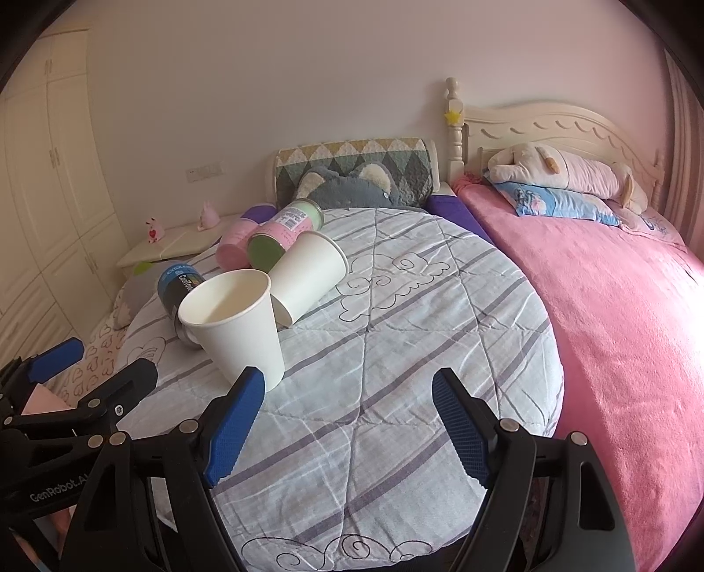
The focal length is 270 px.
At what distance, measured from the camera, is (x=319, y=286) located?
0.273 meters

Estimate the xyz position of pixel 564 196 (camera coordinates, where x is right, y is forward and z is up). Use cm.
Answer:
(89.5, 78.4, 43.3)

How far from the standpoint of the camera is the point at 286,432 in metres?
0.180

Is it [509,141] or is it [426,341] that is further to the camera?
[509,141]

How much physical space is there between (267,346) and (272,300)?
71 mm

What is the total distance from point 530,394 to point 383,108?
49.03 inches

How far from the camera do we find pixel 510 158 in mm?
906

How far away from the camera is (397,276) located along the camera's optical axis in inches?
12.72

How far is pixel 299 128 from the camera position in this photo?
42.52 inches

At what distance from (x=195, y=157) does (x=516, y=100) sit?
5.538ft

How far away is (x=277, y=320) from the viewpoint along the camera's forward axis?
275 millimetres

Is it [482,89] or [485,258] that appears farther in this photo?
[482,89]

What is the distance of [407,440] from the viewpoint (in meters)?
0.164

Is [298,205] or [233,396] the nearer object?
[233,396]

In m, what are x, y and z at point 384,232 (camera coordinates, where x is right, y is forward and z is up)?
(0.059, 0.418, 0.109)

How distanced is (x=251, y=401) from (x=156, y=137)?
1775 mm

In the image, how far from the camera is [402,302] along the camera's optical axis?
0.282 m

